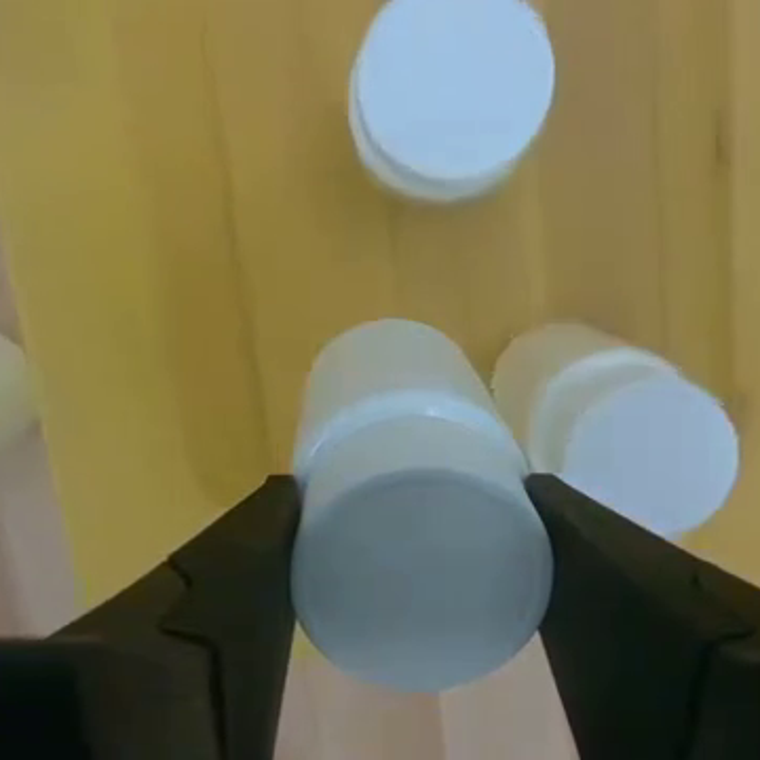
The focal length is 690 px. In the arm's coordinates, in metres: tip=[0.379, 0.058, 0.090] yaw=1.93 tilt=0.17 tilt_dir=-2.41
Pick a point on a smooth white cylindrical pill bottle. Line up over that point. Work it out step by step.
Smooth white cylindrical pill bottle: pixel (419, 518)
Going straight down, the gripper lands at: (415, 502)
Gap right in the image: about 0.000 m
Gap up in the image: about 0.005 m (measured parallel to the ground, though from here the point appears below the landing spot)
Image right, in the arm's axes = (cos(yaw), sin(yaw)) = (cos(1.93), sin(1.93)) = (-0.352, 0.936)
Image up, in the arm's axes = (-sin(yaw), cos(yaw)) = (-0.936, -0.352)
Move = gap right * image right + gap up * image up = 0.000 * (-0.352, 0.936) + 0.005 * (-0.936, -0.352) = (-0.005, -0.002) m
Goal = tip + move = (0.379, 0.058) + (-0.005, -0.002) = (0.374, 0.056) m
Length of the move = sqrt((-0.005)^2 + (-0.002)^2) = 0.005 m
Already lined up (within 0.02 m)? 0.005 < 0.02, so yes
